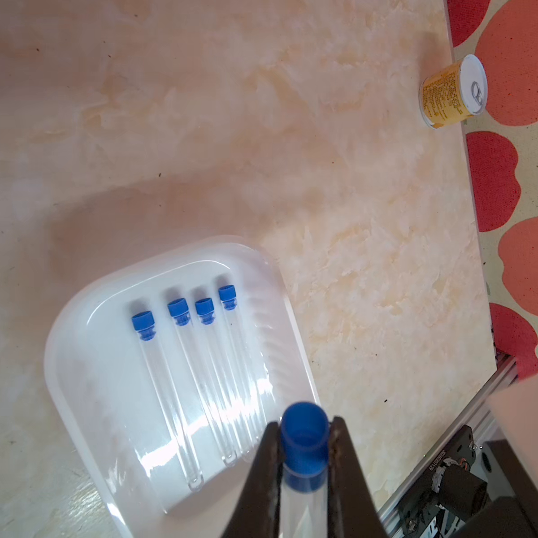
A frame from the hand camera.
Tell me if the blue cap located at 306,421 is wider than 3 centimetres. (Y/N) N
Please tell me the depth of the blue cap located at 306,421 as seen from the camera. 9.0 centimetres
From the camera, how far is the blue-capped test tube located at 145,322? 24.8 centimetres
